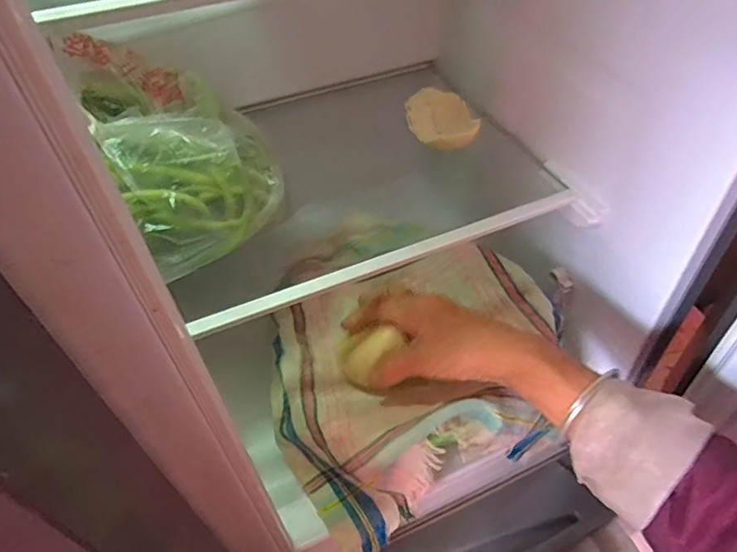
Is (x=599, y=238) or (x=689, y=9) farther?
(x=599, y=238)

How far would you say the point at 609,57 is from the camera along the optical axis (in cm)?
35.4

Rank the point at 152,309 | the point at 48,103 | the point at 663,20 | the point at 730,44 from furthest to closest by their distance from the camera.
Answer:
the point at 663,20, the point at 730,44, the point at 152,309, the point at 48,103

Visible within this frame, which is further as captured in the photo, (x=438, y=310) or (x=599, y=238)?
(x=599, y=238)

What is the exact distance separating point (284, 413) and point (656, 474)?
274 mm

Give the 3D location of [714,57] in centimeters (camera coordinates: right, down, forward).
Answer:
(19.4, -12.3, 29.0)

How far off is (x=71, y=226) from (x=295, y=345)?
0.994ft

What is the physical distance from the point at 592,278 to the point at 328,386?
0.794 ft

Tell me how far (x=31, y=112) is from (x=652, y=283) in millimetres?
398

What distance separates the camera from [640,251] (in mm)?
393

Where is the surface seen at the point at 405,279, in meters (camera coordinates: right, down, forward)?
(0.037, 0.004, 0.532)

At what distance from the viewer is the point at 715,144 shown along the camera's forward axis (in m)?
0.311

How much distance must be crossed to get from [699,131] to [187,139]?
32.5 cm

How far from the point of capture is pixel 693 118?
318 mm

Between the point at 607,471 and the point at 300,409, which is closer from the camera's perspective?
the point at 607,471

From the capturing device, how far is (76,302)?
181mm

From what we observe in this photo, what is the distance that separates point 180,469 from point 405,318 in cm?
18.1

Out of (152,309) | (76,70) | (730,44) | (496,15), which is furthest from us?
(496,15)

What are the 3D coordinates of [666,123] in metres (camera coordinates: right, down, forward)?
(0.193, -0.099, 0.336)

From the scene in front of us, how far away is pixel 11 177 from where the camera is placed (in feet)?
0.479

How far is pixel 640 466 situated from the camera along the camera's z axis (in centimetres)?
30.4

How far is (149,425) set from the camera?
0.771 feet

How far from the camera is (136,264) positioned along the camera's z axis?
17.8 cm
